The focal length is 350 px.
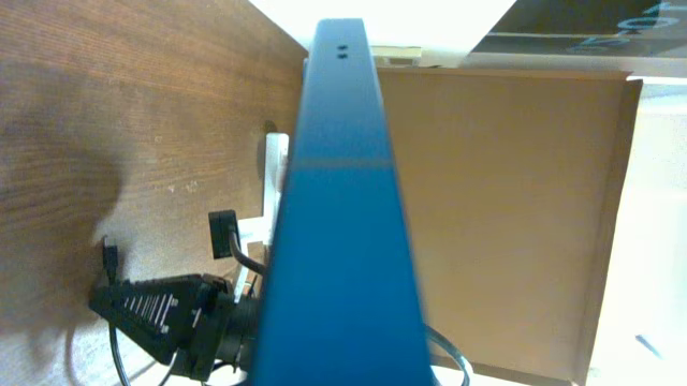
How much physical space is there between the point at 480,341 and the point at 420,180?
490 mm

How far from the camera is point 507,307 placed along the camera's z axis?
3.125ft

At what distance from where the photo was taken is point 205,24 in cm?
40.6

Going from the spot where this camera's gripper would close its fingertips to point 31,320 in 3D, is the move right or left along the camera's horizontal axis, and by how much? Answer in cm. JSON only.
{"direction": "left", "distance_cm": 21.2}

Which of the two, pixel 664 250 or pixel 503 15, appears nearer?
pixel 503 15

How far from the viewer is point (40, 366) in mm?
244

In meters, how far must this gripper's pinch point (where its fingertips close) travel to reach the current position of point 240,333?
0.21

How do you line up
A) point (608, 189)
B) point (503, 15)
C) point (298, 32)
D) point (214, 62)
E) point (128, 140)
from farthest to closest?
point (608, 189)
point (298, 32)
point (503, 15)
point (214, 62)
point (128, 140)

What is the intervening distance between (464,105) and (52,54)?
860 millimetres

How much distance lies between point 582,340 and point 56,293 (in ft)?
3.63

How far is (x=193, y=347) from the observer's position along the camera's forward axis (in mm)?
257

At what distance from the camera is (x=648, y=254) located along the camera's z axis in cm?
223.4

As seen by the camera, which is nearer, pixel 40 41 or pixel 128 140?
pixel 40 41

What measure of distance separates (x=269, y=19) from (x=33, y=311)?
52.2cm

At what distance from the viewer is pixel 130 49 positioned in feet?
0.98

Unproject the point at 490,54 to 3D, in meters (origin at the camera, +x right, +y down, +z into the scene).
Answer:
(0.327, -0.315, 0.779)

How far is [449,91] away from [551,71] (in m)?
0.25

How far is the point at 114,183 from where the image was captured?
0.29 metres

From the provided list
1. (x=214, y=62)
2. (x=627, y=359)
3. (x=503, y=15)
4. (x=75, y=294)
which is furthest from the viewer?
(x=627, y=359)

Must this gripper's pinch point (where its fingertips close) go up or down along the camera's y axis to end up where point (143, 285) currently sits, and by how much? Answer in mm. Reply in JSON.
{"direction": "down", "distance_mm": 39}

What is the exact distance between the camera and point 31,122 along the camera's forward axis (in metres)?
0.22

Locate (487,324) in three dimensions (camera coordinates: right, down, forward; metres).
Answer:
(0.402, 0.366, 0.972)

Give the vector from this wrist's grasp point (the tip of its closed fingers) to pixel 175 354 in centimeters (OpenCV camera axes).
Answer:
(-12.8, 8.9, 16.9)

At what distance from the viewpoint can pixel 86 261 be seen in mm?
273

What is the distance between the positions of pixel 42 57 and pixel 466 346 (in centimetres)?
108.3

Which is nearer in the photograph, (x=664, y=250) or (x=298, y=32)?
(x=298, y=32)

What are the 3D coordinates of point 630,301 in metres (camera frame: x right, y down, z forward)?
(1.911, 0.721, 2.303)
